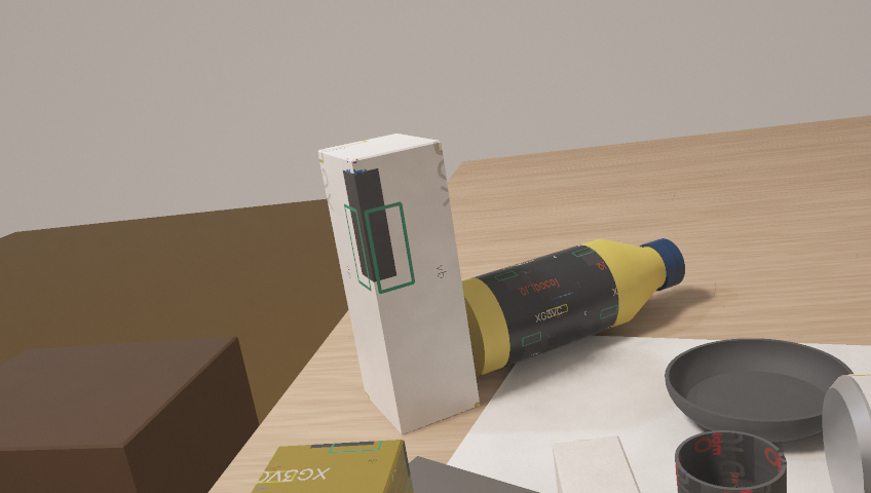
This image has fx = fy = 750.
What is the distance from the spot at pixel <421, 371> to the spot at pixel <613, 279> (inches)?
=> about 5 in
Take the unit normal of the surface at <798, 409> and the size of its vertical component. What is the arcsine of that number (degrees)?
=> about 90 deg
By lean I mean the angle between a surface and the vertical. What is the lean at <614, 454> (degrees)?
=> about 90 deg
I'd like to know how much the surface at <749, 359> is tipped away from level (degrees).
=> about 54 deg
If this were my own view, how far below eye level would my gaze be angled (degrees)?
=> about 16 deg
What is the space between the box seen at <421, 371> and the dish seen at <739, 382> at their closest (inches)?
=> about 4 in
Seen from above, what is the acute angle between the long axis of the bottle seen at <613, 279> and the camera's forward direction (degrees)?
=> about 67 deg
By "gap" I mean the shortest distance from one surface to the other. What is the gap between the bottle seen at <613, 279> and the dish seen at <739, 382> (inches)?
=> about 2 in
